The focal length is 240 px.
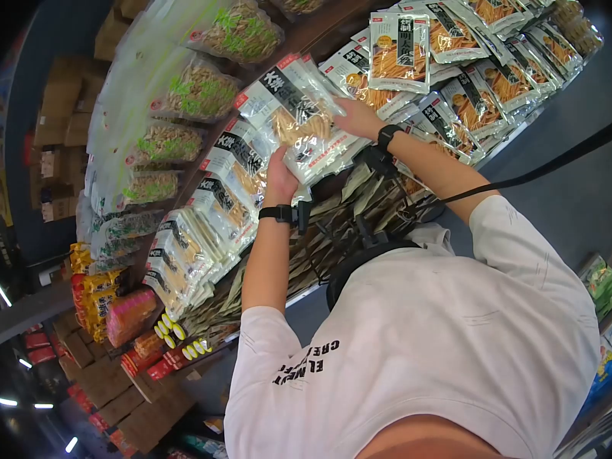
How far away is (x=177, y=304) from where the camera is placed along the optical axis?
994 millimetres

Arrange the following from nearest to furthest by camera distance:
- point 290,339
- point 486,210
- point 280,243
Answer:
1. point 486,210
2. point 290,339
3. point 280,243

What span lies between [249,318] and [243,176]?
0.42m

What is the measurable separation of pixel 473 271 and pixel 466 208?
0.12 metres

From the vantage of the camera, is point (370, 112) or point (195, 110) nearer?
point (370, 112)

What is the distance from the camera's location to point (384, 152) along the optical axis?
1.290 feet

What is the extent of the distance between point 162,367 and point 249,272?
1778 mm

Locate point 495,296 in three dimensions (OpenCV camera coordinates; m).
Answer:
(0.183, 0.065, 0.167)

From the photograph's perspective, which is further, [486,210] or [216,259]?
[216,259]

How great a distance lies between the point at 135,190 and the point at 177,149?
17.0cm

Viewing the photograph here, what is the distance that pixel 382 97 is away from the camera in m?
0.49

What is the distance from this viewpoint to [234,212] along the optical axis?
2.456ft

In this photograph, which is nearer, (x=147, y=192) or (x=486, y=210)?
(x=486, y=210)

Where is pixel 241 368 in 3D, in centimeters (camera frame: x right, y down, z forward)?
(-9.0, 18.9, 27.2)

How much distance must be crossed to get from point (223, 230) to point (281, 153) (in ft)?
1.36

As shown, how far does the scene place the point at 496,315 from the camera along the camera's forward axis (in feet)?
0.49

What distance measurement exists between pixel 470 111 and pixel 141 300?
1.57 meters

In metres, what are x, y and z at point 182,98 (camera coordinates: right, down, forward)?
(-0.276, -0.289, 0.409)

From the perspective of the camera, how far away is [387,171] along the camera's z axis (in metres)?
0.39

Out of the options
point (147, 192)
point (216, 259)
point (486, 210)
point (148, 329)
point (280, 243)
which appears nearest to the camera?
point (486, 210)

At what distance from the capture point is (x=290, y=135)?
0.51 m

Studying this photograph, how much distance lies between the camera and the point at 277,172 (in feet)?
1.58

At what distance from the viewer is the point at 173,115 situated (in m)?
0.44
